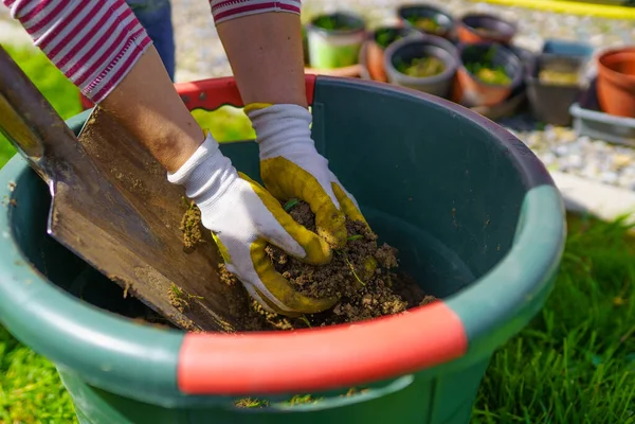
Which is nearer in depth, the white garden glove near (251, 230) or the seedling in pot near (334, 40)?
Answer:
the white garden glove
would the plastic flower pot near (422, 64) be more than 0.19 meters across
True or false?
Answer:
false
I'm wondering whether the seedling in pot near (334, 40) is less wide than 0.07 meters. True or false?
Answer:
false
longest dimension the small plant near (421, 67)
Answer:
about 0.10 meters
